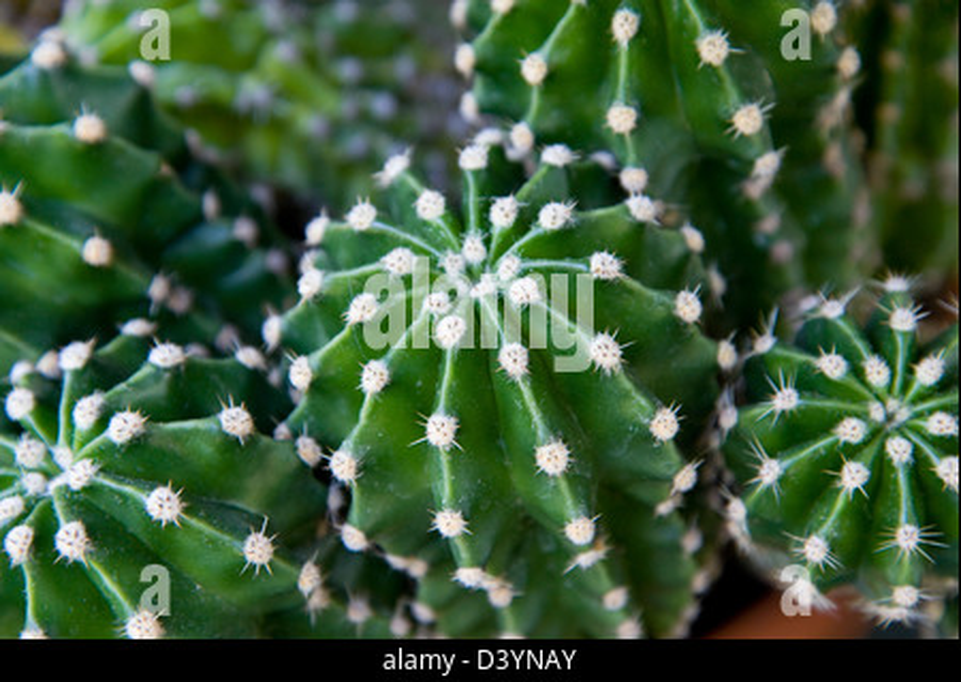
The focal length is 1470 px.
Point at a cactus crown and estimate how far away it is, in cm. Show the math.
Position in the image: (509, 392)
Edges: (406, 157), (607, 636)
Size in the image = √((607 - 406)² + (636 - 157)²) = 519 px
Physical size ≈ 9.5 cm
Distance from the camera = focal length × physical size / size in the image = 1470 × 9.5 / 519 = 26.9 cm
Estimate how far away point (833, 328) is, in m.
0.28
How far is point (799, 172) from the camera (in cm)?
31.6
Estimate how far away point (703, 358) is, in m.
0.28
